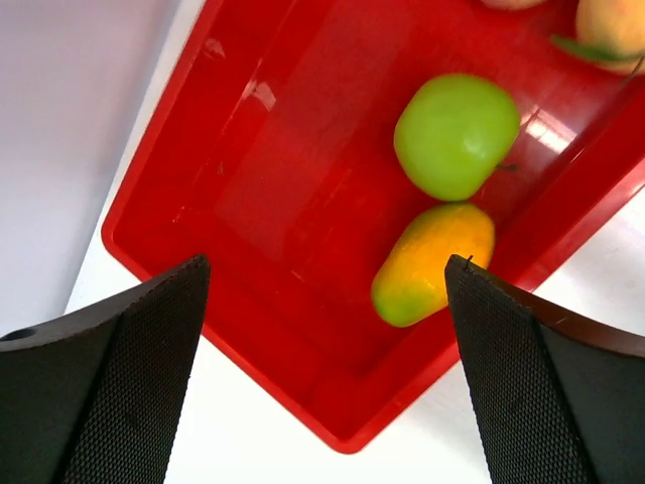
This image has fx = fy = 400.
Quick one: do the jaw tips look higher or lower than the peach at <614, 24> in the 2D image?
Lower
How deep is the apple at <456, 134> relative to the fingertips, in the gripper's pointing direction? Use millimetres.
121
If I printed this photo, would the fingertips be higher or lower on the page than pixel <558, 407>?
Higher
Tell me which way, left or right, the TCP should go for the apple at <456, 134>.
right
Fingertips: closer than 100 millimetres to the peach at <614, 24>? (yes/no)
No
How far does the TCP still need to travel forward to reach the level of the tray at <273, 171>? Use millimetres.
193
